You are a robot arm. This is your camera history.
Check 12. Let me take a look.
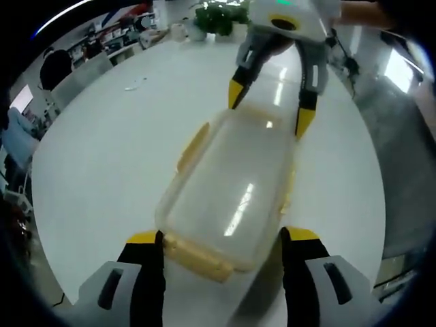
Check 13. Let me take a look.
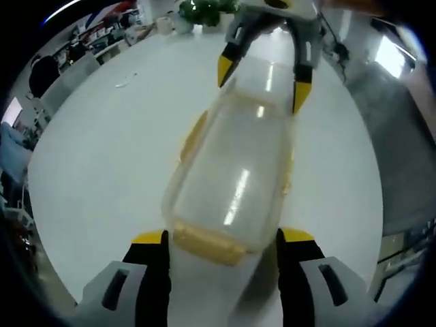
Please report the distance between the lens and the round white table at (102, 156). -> The depth is 15.8cm.
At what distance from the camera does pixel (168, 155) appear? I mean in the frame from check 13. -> Depth: 15.6cm.
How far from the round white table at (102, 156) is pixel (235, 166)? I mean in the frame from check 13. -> It comes to 19.0cm.
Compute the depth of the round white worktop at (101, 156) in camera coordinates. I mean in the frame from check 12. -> The depth is 16.6cm.
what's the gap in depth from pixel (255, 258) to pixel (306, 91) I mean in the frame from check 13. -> It's 3.7cm deeper.
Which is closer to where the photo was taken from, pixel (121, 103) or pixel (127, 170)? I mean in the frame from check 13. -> It looks like pixel (127, 170) is nearer.
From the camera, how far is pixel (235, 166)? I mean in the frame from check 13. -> Estimated at 14.8cm.
